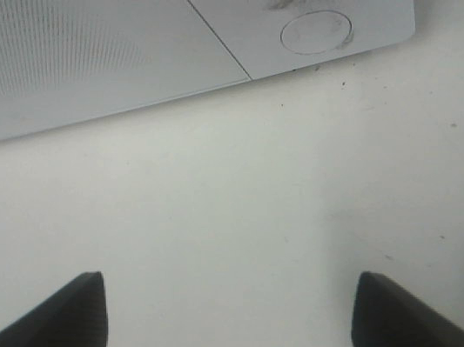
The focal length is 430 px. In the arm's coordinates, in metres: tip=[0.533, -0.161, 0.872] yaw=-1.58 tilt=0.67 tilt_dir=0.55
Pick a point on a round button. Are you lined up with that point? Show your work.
Round button: at (316, 32)
Going straight down, the gripper lands at: (316, 289)
Offset right in the image ≈ 0.012 m
Offset up in the image ≈ 0.133 m
Image right, in the arm's axes = (cos(yaw), sin(yaw)) = (cos(-1.58), sin(-1.58)) = (-0.009, -1.000)
Image up, in the arm's axes = (-sin(yaw), cos(yaw)) = (1.000, -0.009)
Move = offset right × image right + offset up × image up = 0.012 × (-0.009, -1.000) + 0.133 × (1.000, -0.009) = (0.133, -0.013) m
Target = tip + move = (0.533, -0.161) + (0.133, -0.013) = (0.666, -0.174) m
Distance to move = √(0.133² + (-0.013)²) = 0.134 m
Lined up (within 0.02 m)? 0.134 ≥ 0.02, so no
